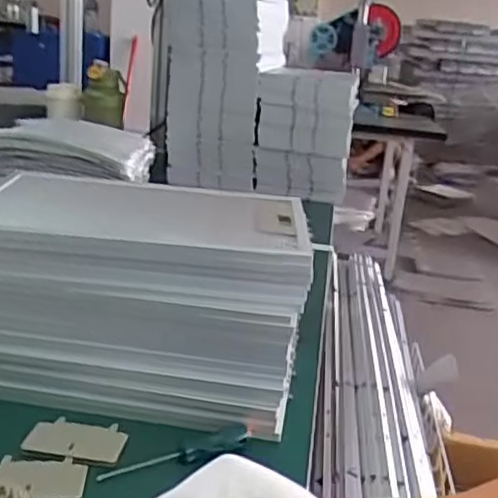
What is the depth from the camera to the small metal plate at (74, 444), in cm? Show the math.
Edge pixels: (27, 434), (124, 447)
Physical size across the view ≈ 8.9 cm
Apparent size = √((124 - 27)² + (447 - 434)²) = 98 px
Focal length ≈ 650 px
Depth = focal length · physical size / apparent size = 650 · 8.9 / 98 = 59.0 cm
